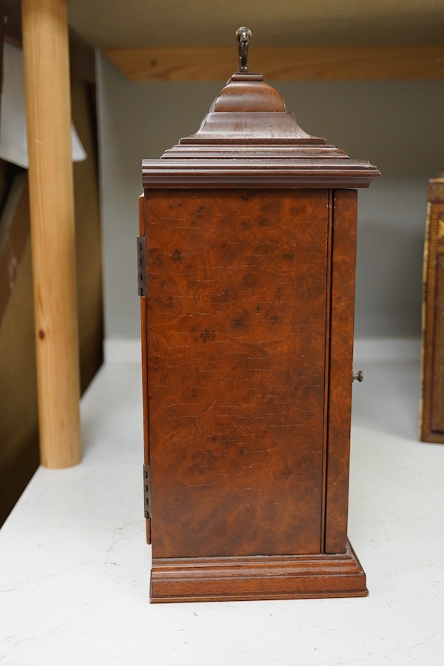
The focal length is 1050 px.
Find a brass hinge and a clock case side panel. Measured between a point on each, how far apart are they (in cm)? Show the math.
Brass hinge: at (141, 266), depth ≈ 67.7 cm
Clock case side panel: at (340, 370), depth ≈ 69.2 cm
Gap across the image ≈ 14.6 cm
Depth gap = 69.2 − 67.7 = 1.5 cm
Total distance = √(gap across the image² + depth gap²) = √(14.6² + 1.5²) = 14.7 cm
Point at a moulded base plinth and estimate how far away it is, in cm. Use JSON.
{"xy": [257, 577], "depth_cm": 69.7}
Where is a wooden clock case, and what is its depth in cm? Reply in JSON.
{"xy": [249, 354], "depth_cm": 68.6}
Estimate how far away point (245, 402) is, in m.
0.69
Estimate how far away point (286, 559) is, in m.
0.71
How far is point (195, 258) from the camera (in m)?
0.67
